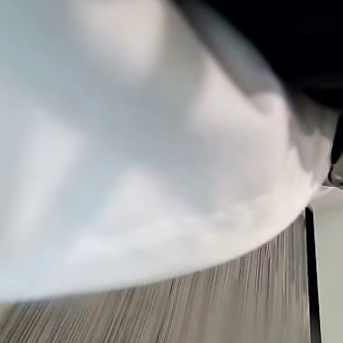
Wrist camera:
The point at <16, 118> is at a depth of 7.0 cm.
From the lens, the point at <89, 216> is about 7.8 cm away.
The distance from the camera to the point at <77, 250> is 8.1 cm.
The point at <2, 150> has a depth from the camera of 7.1 cm.
